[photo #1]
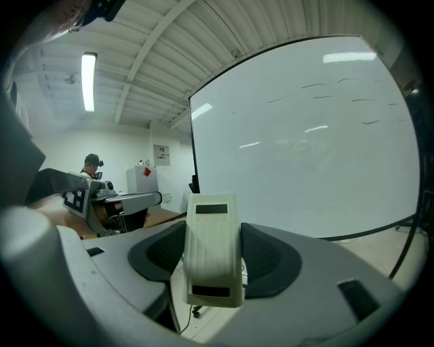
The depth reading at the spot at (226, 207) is 9.7 centimetres.
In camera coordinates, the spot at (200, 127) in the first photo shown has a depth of 56.2 centimetres.
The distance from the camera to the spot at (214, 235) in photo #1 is 8.5 centimetres.
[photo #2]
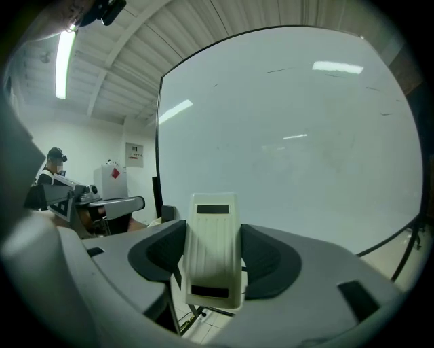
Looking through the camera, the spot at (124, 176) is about 144.3 centimetres away.
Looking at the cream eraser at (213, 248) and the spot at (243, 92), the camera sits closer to the cream eraser at (213, 248).
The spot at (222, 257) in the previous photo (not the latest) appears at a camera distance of 7.4 centimetres.
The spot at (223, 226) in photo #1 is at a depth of 8.9 centimetres.
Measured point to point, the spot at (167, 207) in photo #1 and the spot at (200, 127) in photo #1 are 240.2 centimetres apart.
